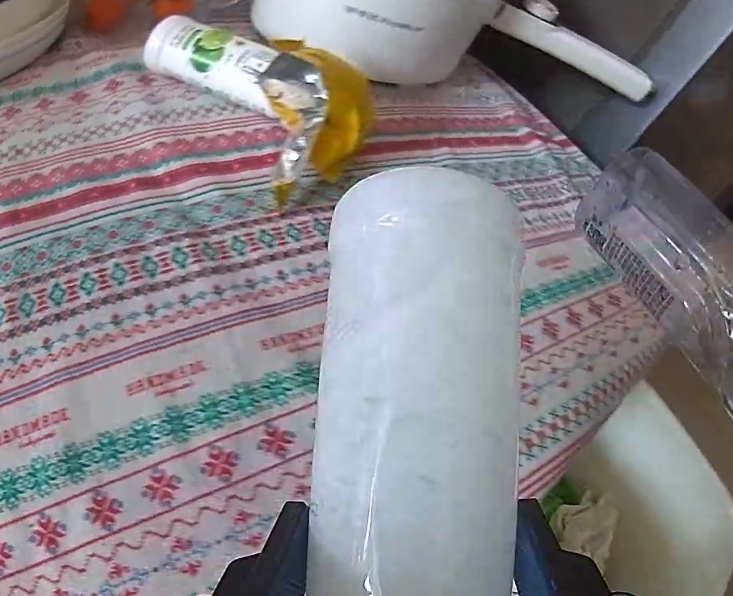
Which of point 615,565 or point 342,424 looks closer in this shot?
point 342,424

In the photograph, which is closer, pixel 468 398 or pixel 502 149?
pixel 468 398

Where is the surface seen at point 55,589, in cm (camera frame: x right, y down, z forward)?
(-12.8, 10.6, 14.2)

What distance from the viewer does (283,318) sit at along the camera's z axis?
25.7 centimetres

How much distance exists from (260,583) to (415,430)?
4.1 centimetres

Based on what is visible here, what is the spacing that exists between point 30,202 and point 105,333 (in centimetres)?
11.3

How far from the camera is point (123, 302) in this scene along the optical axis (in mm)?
231

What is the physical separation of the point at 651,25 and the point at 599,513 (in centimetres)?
58.7

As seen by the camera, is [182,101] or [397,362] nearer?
[397,362]

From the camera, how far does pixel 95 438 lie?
0.187m

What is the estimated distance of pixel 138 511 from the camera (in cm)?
17.5

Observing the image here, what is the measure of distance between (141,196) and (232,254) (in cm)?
7.2

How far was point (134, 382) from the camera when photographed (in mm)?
208

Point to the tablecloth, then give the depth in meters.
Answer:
(24, 325), 0.204 meters

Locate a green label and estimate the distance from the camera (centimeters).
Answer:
(203, 56), 32.0 centimeters

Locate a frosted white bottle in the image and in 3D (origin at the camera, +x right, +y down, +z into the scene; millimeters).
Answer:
[417,455], at (10, 30, 90)

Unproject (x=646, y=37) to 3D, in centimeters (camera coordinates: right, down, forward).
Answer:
(32.1, -33.6, 47.3)

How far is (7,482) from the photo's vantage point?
0.527ft

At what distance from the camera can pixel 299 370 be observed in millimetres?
240

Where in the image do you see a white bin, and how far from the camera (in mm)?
(662, 512), 407 mm

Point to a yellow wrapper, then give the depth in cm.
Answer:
(332,109), 30.4 cm

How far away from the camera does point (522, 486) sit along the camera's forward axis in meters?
0.240
